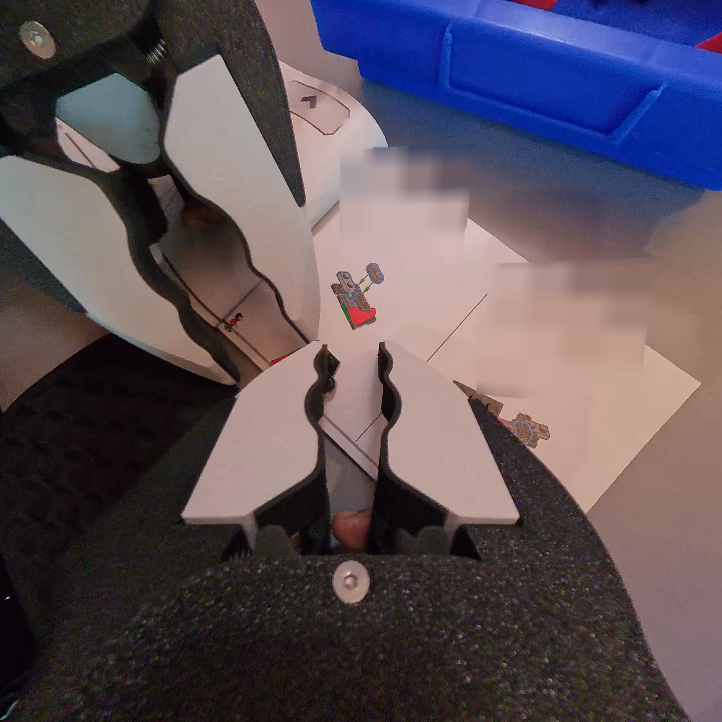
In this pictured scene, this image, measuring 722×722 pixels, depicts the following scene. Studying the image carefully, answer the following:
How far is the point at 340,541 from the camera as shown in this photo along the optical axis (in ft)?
0.460

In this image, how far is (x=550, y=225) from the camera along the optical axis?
0.512 feet

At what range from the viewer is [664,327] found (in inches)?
5.65

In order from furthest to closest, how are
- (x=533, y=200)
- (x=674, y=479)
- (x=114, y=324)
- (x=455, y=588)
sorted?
(x=533, y=200)
(x=674, y=479)
(x=114, y=324)
(x=455, y=588)

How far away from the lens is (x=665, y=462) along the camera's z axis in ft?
0.442

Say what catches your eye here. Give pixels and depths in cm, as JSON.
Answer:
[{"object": "grey bench", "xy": [670, 517], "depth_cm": 13.1}, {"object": "instruction booklet", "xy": [387, 315], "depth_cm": 15.6}]

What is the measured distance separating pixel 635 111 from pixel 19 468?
11.60 inches

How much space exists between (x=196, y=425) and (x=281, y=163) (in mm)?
82

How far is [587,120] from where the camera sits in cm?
12.8

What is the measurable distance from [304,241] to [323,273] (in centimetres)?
5.3

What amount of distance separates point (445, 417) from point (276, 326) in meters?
0.104

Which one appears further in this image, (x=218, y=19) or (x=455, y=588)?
(x=218, y=19)

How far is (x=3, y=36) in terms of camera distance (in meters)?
0.067

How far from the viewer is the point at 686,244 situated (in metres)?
0.148

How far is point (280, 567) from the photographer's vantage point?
1.99 inches

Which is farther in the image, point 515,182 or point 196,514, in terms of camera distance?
point 515,182

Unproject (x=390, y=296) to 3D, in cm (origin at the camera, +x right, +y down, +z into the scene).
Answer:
(1.4, -3.2, 15.8)

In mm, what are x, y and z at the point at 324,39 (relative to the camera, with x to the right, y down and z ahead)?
(-17, -150, 148)
